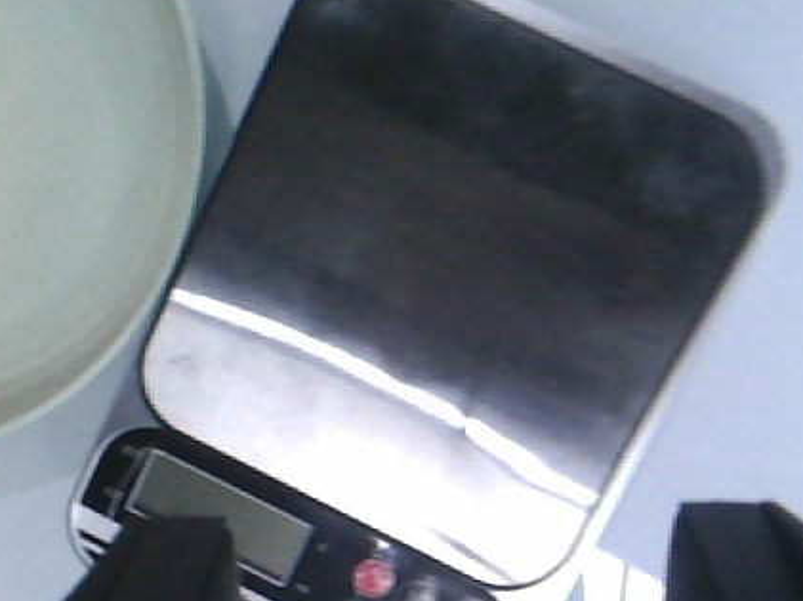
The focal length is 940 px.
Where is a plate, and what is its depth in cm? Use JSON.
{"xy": [77, 168], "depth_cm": 29.6}
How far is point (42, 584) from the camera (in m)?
0.32
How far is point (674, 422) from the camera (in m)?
0.29
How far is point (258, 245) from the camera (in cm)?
25.9
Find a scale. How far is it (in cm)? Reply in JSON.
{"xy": [475, 226], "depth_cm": 25.2}
